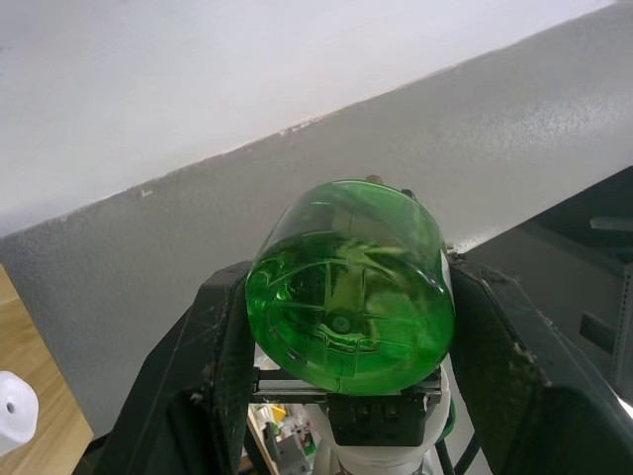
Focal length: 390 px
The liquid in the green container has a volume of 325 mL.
is the green liquid bottle near 346,292 behind pixel 263,73 depth-wise

No.

Estimate how far from the lens pixel 527,40 is. Say it as you would aloud.

Sixty-nine centimetres.

Estimate how far from the lens pixel 152,169 is. Say it as you would aloud.

Fifty-six centimetres.

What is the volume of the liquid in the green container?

The volume of the liquid in the green container is 325 mL.

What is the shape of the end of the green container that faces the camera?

Roughly circular

Camera-to-pixel 514,441 range? Say it as you would aloud.

Six centimetres.

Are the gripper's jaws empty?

No, they are not.

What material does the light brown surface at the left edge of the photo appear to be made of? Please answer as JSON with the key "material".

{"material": "wood"}

